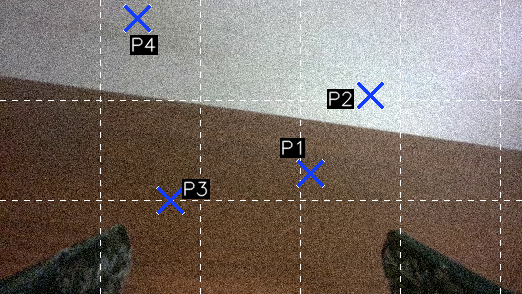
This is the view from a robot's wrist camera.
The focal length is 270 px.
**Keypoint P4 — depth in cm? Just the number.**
52.8

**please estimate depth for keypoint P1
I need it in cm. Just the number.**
44.4

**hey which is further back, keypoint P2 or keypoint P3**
keypoint P2

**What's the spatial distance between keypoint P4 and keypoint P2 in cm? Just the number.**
52.8

